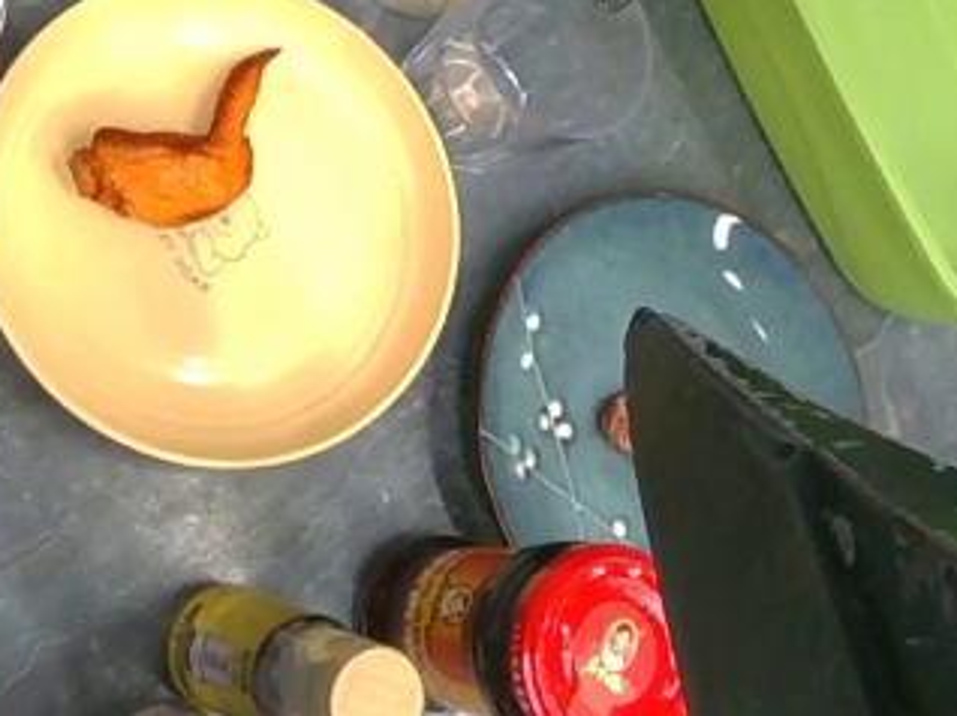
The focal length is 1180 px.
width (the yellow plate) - 19.9cm
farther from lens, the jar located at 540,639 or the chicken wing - the chicken wing
